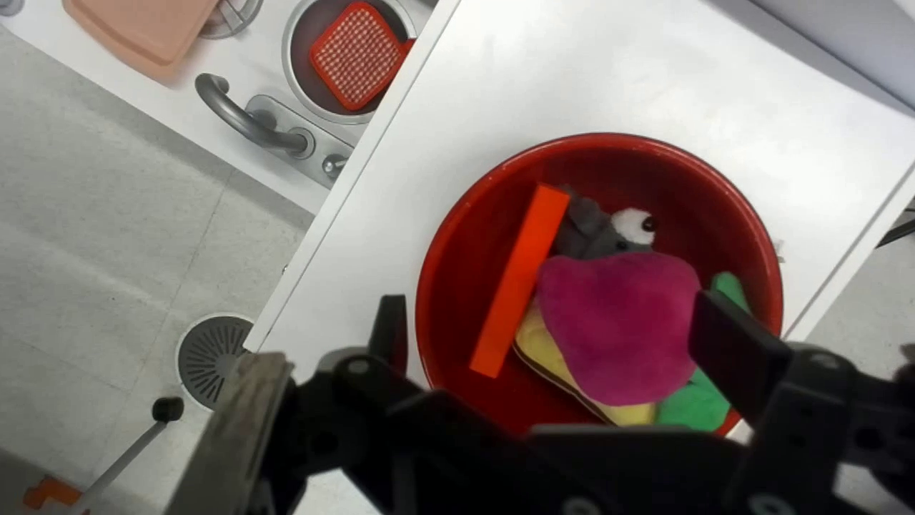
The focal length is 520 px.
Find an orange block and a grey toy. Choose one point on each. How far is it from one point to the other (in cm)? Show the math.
Orange block: at (551, 199), depth ≈ 22.5 cm
Grey toy: at (595, 234), depth ≈ 23.7 cm
Gap in the image plane ≈ 2.7 cm
Depth gap = 23.7 - 22.5 = 1.2 cm
Total distance = sqrt(gap in the image plane^2 + depth gap^2) = sqrt(2.7^2 + 1.2^2) = 3.0 cm
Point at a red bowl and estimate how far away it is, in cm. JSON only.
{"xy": [627, 170], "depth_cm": 24.0}
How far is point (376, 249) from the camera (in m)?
0.283
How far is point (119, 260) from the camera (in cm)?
117.4
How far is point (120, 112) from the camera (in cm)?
111.9
